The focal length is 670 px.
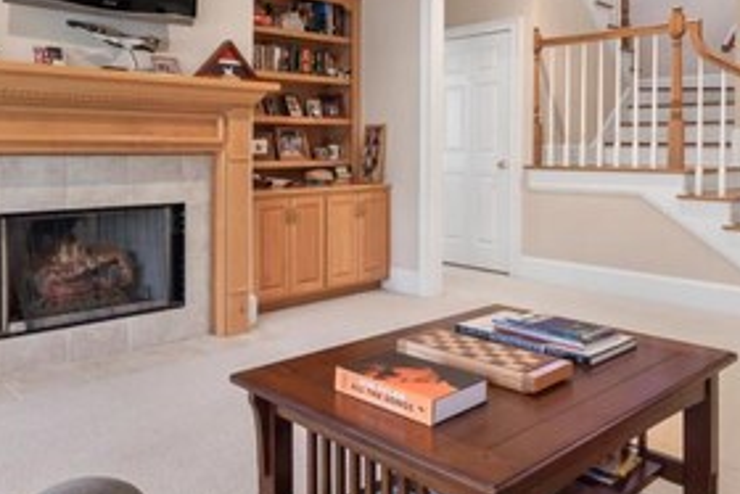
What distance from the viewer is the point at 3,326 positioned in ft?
9.56

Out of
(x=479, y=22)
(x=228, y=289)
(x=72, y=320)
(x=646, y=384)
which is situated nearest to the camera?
(x=646, y=384)

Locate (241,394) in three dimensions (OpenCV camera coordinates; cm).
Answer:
(-57, 61, 298)

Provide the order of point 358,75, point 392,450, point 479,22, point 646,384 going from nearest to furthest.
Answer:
point 392,450 → point 646,384 → point 358,75 → point 479,22

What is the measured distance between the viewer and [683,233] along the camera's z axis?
507 centimetres

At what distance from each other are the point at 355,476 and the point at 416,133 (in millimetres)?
3373

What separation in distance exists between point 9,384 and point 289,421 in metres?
1.72

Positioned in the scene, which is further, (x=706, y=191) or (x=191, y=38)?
(x=706, y=191)

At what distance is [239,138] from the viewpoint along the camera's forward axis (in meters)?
3.69

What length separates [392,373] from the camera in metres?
1.76

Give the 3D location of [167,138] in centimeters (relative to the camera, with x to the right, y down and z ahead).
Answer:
(-105, -55, 332)

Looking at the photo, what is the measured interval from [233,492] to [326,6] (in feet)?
12.1

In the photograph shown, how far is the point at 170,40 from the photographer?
338 cm

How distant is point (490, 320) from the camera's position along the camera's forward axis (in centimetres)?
233

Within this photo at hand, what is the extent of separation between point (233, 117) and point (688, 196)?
10.3ft

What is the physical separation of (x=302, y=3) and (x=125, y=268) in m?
2.46

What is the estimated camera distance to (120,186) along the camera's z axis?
3.25 meters

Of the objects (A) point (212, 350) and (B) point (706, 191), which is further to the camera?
(B) point (706, 191)

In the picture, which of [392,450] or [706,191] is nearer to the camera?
[392,450]

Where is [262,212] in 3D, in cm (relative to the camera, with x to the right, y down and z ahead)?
(-69, -22, 419)

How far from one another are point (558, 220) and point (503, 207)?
474 millimetres

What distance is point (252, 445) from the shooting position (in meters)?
2.55

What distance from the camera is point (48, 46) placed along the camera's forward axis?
113 inches
